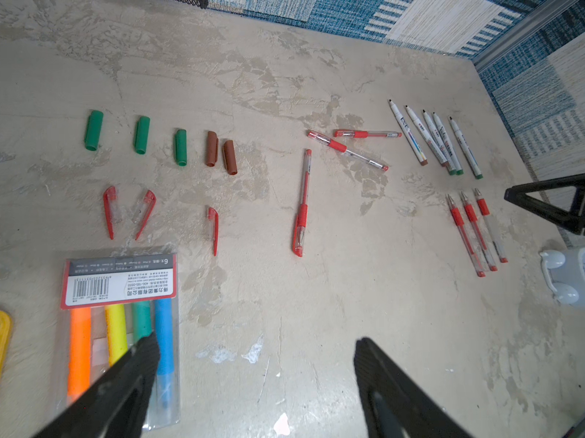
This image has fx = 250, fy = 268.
- Is the pens at x=464, y=148 farther from the camera than the point at x=312, y=347?
[A] No
[B] Yes
- B
- distance camera the point at x=111, y=120
[A] 413 mm
[B] 250 mm
- B
- Checking: how far is the point at x=411, y=298 from my camera right now?
[A] 375 mm
[B] 745 mm
[C] 2950 mm
[D] 1483 mm
- A
